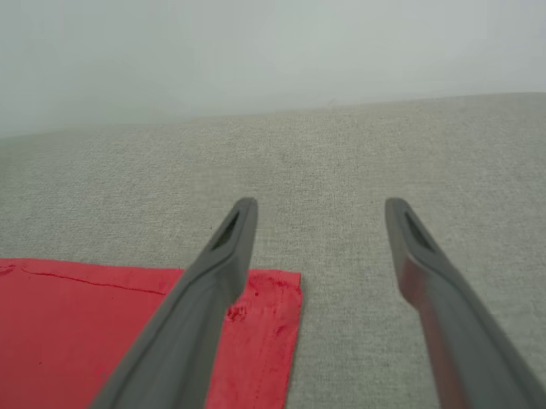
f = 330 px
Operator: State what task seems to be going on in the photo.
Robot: Handling or folding cloth
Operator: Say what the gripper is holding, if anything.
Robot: The gripper is open and isn't holding anything.
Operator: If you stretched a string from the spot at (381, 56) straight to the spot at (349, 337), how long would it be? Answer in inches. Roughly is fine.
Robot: 17
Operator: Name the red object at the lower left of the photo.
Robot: A piece of red fabric
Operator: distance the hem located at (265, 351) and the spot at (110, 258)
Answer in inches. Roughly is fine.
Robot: 5
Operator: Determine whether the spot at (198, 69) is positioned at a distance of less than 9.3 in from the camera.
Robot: No
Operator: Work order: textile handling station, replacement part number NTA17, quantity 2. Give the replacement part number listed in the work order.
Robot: The replacement part number is NTA17.
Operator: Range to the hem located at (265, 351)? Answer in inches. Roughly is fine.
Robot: 7
